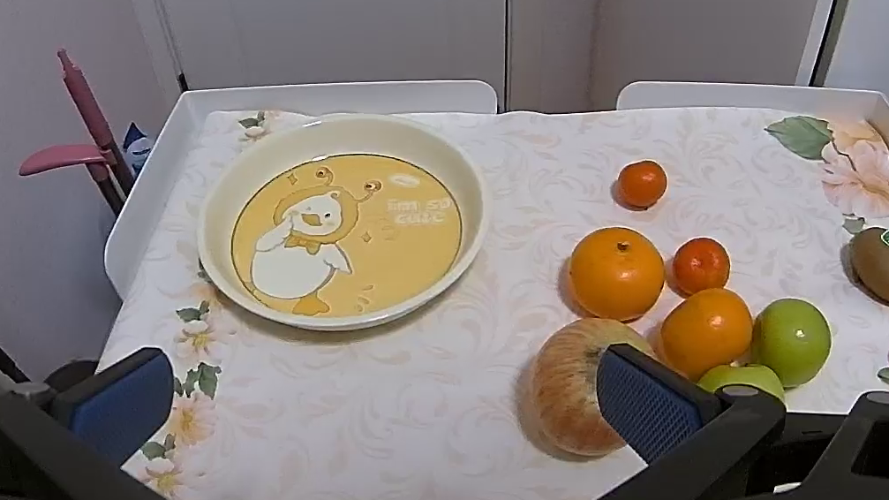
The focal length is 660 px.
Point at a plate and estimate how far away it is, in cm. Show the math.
Pixel: (340, 219)
Edge pixels: (199, 222), (487, 222)
Apparent size = 487 - 199 = 288 px
Actual size ≈ 19.7 cm
Depth = focal length · actual size / apparent size = 660 · 19.7 / 288 = 45.1 cm
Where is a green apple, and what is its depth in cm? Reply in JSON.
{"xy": [791, 335], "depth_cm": 32.1}
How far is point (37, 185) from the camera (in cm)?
102.6
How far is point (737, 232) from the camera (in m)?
0.437
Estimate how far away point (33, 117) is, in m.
1.016
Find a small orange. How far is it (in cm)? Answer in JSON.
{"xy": [614, 268], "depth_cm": 37.3}
